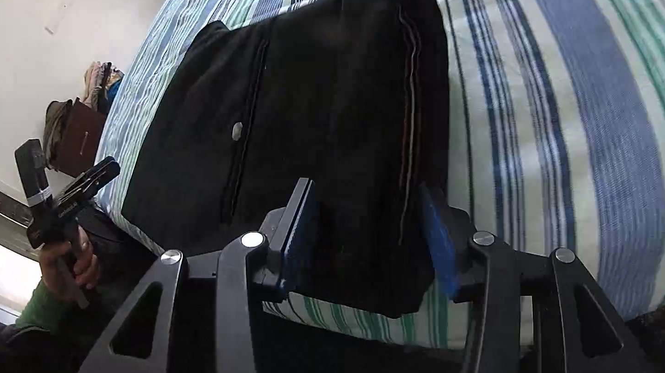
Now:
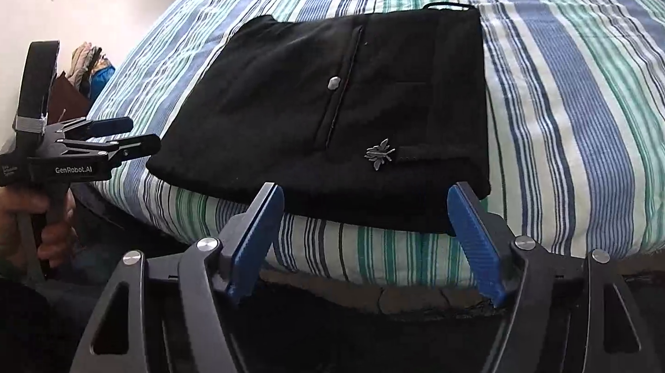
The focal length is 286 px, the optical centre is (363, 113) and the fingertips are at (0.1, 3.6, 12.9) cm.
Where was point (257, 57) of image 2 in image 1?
[189, 87]
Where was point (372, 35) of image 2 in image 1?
[276, 49]
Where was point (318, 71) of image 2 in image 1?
[232, 106]
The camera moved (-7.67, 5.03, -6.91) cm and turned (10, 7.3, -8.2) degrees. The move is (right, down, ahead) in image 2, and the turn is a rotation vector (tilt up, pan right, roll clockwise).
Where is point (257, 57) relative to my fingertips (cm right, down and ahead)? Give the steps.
Same point in image 1: (189, 87)
Lens distortion: too large to triangulate
Depth ≈ 29.4 cm
Right of the camera ≈ -11.8 cm
Down from the camera ≈ -6.2 cm
From the fingertips = (right, down, depth) - fingertips = (-11.8, -6.2, 29.4) - (0.1, 3.6, 12.9) = (-11.9, -9.8, 16.5) cm
Between the fingers? no
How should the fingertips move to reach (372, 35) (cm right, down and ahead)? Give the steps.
Same point in image 1: (276, 49)
Lens distortion: small
Corrected for the turn = (276, 49) rotated by (-10, -7.3, 8.2) degrees = (244, 84)
Parallax in x = 244 - 372 = -128 px
Pixels from centre = 244 - 363 = -119 px
Depth = (focal length * move right - pixels from centre * move ahead) / parallax = (286 * (-7.67) - (-119) * (-6.91)) / (-128) = (-2193.62 - 822.29) / (-128) = -3015.91 / (-128) = 23.6 cm
Right of the camera ≈ 0.8 cm
Down from the camera ≈ -6.7 cm
From the fingertips = (right, down, depth) - fingertips = (0.8, -6.7, 23.6) - (0.1, 3.6, 12.9) = (0.7, -10.3, 10.7) cm
Between the fingers? no
